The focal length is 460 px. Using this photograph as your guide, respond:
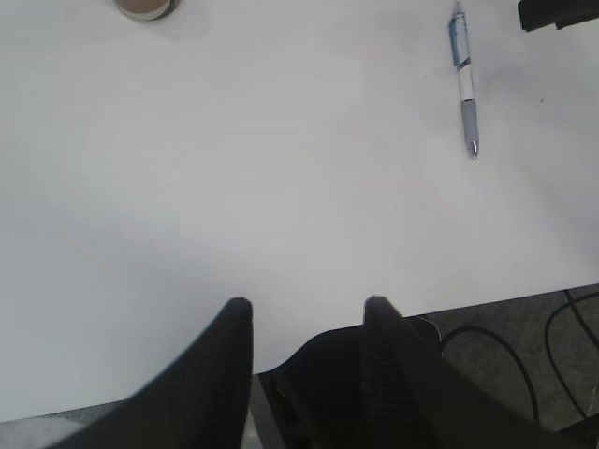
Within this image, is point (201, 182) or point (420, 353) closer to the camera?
point (420, 353)

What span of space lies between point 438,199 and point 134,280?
0.269 meters

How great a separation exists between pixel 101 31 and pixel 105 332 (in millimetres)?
237

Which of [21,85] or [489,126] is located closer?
[21,85]

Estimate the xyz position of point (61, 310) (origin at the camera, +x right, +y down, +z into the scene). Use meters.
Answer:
(-0.180, 0.076, 0.350)

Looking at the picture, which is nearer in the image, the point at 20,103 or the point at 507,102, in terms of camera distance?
the point at 20,103

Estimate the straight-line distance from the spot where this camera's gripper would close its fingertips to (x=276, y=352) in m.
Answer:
0.275

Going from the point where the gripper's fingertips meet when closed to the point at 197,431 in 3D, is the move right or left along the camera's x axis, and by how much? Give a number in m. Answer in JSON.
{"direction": "left", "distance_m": 0.017}

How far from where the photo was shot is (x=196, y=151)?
0.378 metres

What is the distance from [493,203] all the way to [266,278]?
0.221 m

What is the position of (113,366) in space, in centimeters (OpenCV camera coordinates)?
(-14.3, 12.0, 35.5)

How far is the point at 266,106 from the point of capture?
0.393 metres

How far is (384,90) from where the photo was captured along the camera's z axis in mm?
415

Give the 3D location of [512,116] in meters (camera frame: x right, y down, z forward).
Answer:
(0.201, -0.088, 0.438)

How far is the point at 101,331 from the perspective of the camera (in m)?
0.355

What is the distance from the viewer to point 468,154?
0.427 metres

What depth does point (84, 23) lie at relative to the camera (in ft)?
1.207

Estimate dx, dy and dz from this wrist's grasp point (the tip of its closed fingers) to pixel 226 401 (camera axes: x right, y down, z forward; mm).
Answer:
(-16, 4, -34)

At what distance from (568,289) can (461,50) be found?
0.803 feet

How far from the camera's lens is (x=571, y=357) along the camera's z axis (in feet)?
4.466

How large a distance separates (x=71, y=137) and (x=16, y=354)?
167 millimetres

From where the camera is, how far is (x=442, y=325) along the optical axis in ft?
4.232

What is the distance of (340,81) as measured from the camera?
0.407 metres

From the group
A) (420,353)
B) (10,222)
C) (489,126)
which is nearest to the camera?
(420,353)

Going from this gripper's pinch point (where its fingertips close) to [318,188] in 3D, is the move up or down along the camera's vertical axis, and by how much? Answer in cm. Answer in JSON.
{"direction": "up", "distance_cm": 5.0}

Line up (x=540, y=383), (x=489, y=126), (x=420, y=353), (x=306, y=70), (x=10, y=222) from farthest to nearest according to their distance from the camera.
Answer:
(x=540, y=383) > (x=489, y=126) > (x=306, y=70) > (x=10, y=222) > (x=420, y=353)

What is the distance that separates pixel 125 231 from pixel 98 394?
0.408 ft
